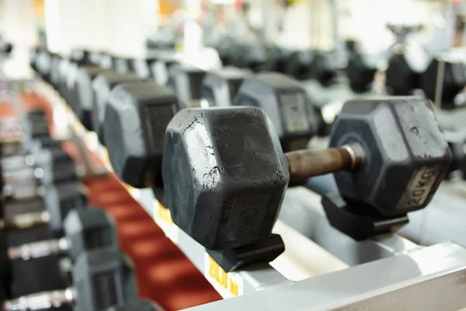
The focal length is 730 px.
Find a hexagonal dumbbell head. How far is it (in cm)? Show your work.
Pixel: (223, 176)
Endpoints: (213, 109), (234, 247)
Size in pixels = √((234 - 213)² + (247 - 109)²) = 140 px
Actual size ≈ 13.9 cm
Distance = focal length · actual size / size in pixels = 730 · 13.9 / 140 = 72.5 cm
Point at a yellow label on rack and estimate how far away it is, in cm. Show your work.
Pixel: (223, 279)
Endpoints: (204, 262), (241, 295)
Size in pixels = √((241 - 204)² + (295 - 262)²) = 50 px
Actual size ≈ 5.4 cm
Distance = focal length · actual size / size in pixels = 730 · 5.4 / 50 = 78.8 cm
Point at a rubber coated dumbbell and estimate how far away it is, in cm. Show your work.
Pixel: (260, 169)
Endpoints: (165, 183), (446, 146)
Size in pixels = √((446 - 165)² + (183 - 146)²) = 283 px
Actual size ≈ 29.5 cm
Distance = focal length · actual size / size in pixels = 730 · 29.5 / 283 = 76.1 cm
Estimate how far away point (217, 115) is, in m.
0.727
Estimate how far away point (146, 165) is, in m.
0.911
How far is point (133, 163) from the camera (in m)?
0.913
